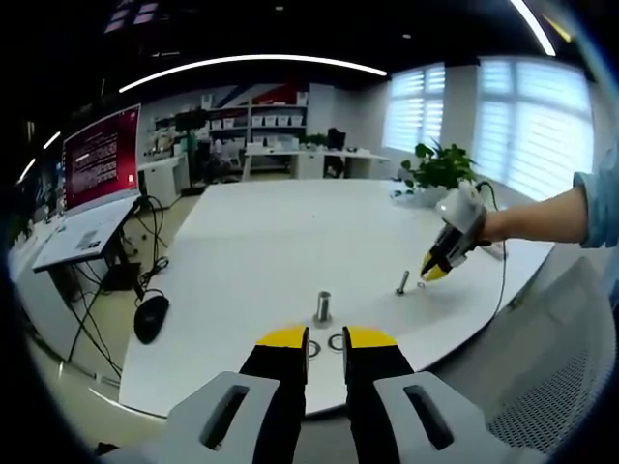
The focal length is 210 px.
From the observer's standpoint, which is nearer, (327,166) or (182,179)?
(182,179)

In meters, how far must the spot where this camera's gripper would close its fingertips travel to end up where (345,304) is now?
0.276

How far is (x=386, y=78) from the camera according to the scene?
362.7 centimetres

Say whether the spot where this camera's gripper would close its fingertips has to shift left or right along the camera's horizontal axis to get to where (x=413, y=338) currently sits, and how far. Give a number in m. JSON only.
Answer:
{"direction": "right", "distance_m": 0.164}

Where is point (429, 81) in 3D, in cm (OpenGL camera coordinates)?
(190.6, 273.1, -247.1)

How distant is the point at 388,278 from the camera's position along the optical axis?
1.493ft

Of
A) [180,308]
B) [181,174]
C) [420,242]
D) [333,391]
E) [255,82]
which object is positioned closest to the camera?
[333,391]

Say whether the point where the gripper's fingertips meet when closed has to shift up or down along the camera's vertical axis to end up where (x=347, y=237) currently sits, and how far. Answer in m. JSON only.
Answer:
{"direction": "up", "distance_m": 0.046}

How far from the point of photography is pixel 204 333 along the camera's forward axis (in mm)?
283

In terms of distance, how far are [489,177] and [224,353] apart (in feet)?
9.469

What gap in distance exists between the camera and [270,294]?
392 millimetres

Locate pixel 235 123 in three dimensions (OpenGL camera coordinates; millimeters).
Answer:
(-2342, 3038, -4563)

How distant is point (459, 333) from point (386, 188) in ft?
3.516

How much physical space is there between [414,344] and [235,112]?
6008 millimetres

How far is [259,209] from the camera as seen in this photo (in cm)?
78.7

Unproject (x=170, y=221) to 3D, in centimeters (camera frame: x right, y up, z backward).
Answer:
(-225.8, 20.8, -243.4)

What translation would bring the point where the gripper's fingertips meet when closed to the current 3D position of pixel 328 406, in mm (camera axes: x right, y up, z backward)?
(11, -177, -78)

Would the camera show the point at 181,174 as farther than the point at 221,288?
Yes

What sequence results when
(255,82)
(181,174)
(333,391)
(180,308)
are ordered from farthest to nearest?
1. (255,82)
2. (181,174)
3. (180,308)
4. (333,391)

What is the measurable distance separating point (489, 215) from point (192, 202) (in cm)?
393.0

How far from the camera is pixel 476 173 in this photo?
2.026 m

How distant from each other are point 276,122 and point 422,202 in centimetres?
510.4

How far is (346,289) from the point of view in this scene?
0.420 m

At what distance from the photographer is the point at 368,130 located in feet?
15.302

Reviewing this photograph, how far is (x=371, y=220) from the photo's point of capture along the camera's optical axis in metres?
0.754

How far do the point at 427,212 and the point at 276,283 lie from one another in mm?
821

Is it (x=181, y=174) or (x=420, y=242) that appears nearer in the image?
(x=420, y=242)
